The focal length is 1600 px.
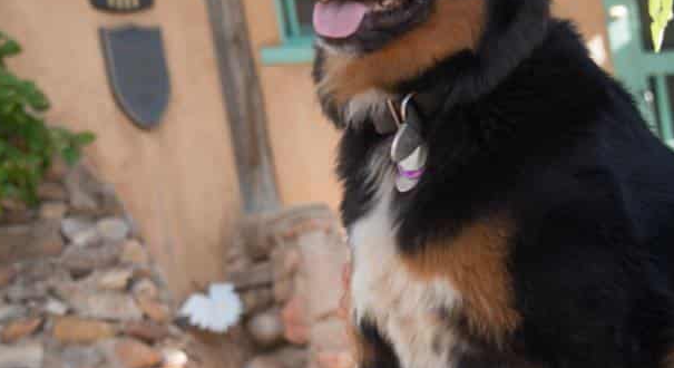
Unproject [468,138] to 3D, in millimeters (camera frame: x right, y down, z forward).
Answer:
(185, -64, 2245)

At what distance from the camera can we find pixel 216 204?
6320 mm

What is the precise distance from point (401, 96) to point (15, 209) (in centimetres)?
373

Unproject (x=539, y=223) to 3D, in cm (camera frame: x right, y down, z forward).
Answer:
(27, 5, 210)

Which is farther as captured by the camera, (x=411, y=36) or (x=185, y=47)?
(x=185, y=47)

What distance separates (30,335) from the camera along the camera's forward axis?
5741 millimetres

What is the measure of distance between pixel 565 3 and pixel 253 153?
1.60m

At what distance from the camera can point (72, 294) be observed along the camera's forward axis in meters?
5.82

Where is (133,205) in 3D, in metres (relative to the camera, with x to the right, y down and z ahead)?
(-0.78, 0.08, 6.13)

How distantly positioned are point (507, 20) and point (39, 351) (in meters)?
3.67

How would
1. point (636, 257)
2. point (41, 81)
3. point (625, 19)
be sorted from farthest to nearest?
point (625, 19), point (41, 81), point (636, 257)

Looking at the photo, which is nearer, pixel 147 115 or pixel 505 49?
pixel 505 49

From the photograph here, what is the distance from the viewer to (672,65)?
24.8 ft

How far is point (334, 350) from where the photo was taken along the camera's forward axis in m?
6.01

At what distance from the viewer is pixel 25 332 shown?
225 inches

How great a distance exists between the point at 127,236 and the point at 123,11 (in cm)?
88

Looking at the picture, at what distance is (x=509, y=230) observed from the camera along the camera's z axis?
2112 millimetres

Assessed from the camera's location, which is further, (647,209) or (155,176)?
(155,176)

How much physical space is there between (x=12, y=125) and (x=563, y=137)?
3.83m

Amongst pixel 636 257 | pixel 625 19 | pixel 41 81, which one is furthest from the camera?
pixel 625 19

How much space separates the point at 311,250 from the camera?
236 inches

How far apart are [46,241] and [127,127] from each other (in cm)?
59

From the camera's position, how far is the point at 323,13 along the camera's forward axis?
94.8 inches
